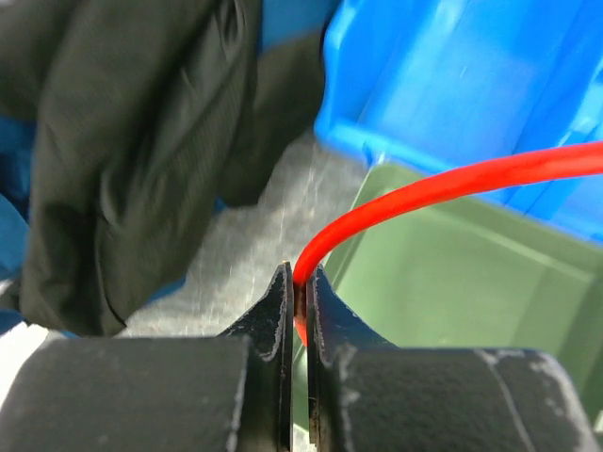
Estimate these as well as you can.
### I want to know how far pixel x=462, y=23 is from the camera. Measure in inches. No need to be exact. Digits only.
12

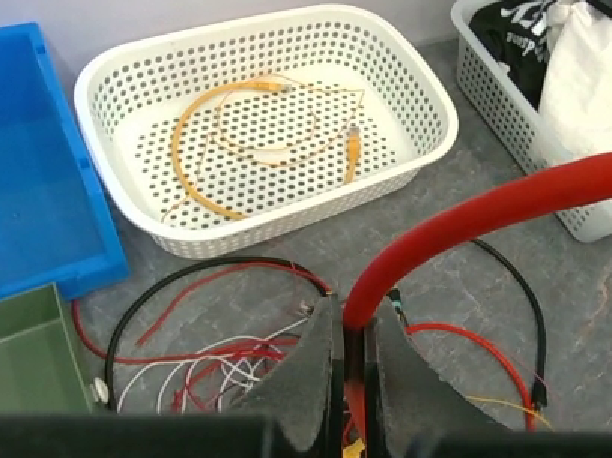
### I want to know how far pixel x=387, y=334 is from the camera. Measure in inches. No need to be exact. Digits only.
4

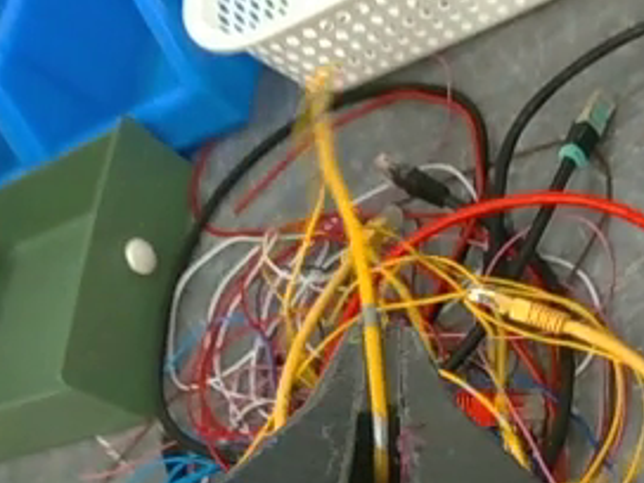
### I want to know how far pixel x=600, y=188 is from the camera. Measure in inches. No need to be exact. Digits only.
16

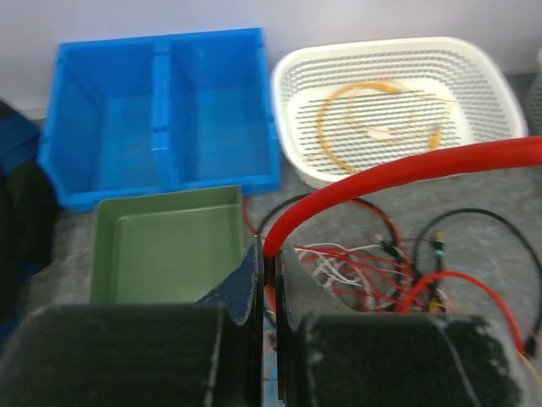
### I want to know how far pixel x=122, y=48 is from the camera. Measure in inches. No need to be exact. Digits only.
19

